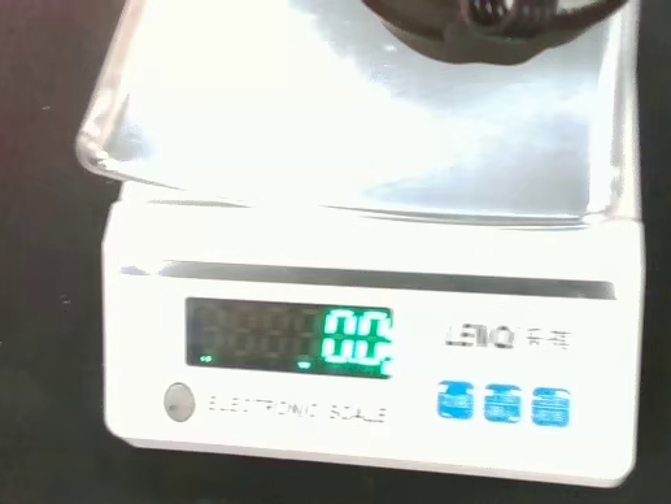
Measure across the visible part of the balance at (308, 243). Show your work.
Physical span ~ 18.9 cm
Opposite edges: (103, 243), (643, 243)
Span in the image = 643 - 103 = 540 px
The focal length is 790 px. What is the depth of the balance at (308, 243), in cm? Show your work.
Distance = focal length * physical span / span in the image = 790 * 18.9 / 540 = 27.6 cm
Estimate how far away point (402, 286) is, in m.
0.274
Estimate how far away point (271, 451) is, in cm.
28.8
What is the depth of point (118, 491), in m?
0.305
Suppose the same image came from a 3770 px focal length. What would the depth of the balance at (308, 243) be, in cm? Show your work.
Distance = focal length * physical span / span in the image = 3770 * 18.9 / 540 = 131.9 cm
